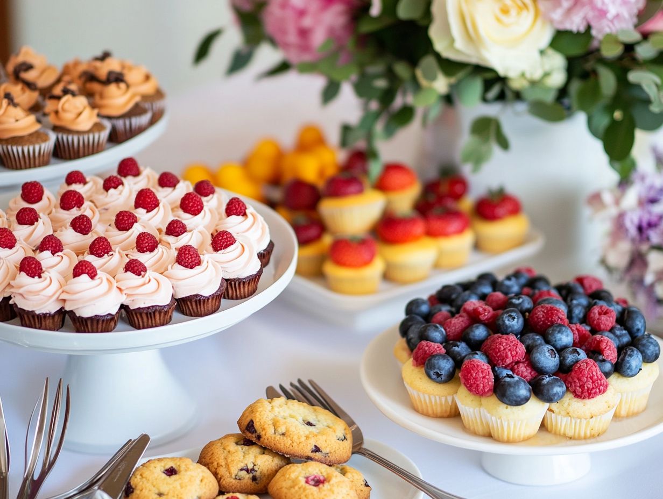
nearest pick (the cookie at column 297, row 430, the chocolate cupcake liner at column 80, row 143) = The cookie.
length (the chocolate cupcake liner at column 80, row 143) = 47 mm.
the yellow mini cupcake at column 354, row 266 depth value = 1070 mm.
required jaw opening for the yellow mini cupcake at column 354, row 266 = 48 mm.
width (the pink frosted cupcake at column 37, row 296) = 50 mm.
